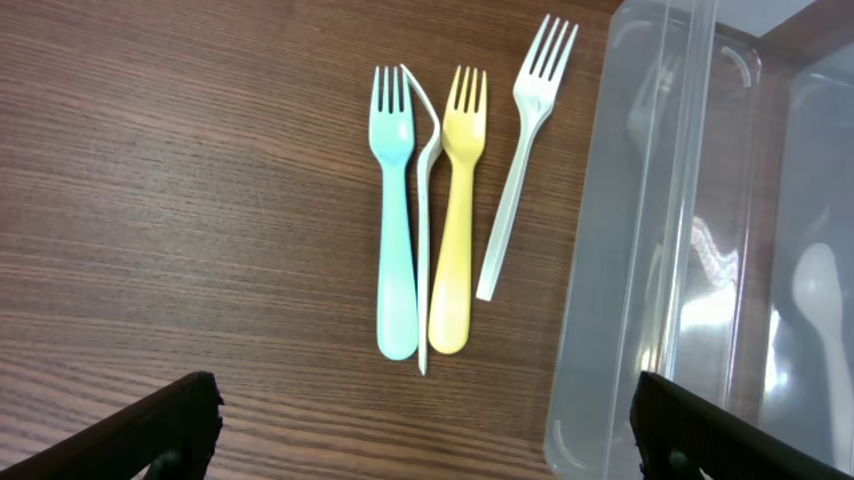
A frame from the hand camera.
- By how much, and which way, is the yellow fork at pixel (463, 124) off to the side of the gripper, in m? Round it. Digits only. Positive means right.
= 0.02
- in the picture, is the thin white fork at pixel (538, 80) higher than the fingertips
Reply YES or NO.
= YES.
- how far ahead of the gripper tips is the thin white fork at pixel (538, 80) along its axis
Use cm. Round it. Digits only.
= 21
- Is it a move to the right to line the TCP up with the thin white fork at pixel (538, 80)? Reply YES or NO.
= YES.
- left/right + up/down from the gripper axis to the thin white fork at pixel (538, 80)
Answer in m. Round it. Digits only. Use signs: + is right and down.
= (0.07, -0.04)
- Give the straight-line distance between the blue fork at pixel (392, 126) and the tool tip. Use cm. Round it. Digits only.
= 18
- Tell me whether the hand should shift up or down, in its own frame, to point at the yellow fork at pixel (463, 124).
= up
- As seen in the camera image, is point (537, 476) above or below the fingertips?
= Below.
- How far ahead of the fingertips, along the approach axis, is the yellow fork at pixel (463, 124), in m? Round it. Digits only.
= 0.18
